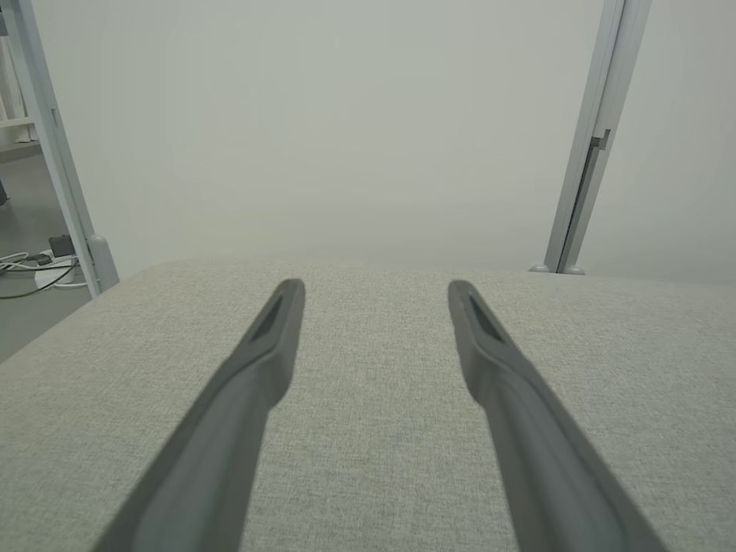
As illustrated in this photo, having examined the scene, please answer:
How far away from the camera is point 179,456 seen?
62mm

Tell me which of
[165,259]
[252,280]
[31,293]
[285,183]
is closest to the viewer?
[252,280]

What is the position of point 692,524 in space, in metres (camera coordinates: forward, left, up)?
(0.184, -0.171, -0.132)

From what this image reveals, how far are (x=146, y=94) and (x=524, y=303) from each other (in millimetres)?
739

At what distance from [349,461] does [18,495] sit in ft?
0.610

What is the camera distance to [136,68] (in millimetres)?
665

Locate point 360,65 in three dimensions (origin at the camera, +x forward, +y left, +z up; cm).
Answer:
(61.2, 1.2, 35.1)

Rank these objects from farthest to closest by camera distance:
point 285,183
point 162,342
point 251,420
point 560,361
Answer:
point 285,183 → point 162,342 → point 560,361 → point 251,420

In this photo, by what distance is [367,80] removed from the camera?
0.621 metres

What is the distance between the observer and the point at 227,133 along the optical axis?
69.8 centimetres

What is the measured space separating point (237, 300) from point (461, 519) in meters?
0.285

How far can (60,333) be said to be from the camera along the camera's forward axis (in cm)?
35.7

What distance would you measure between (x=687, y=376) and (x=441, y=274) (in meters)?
0.257

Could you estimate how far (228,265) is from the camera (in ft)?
1.592

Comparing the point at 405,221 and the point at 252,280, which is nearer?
the point at 252,280

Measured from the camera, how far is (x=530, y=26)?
55.0 cm

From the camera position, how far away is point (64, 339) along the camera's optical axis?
13.60 inches

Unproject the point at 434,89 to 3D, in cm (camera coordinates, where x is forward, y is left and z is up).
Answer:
(61.3, -11.2, 31.4)

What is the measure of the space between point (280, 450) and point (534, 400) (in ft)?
0.665

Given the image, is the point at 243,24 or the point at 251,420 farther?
the point at 243,24

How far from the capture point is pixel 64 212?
2.826ft

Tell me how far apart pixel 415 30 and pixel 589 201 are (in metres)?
0.428
